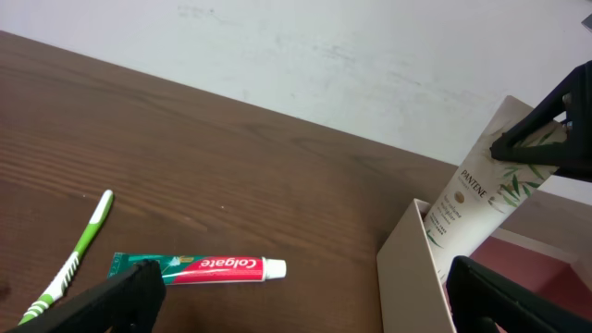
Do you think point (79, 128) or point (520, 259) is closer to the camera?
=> point (520, 259)
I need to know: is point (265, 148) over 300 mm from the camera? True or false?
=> true
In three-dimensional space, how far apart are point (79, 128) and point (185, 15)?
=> approximately 271 mm
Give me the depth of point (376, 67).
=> approximately 563 mm
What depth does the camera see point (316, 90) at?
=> approximately 590 mm
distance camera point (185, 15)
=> approximately 522 mm
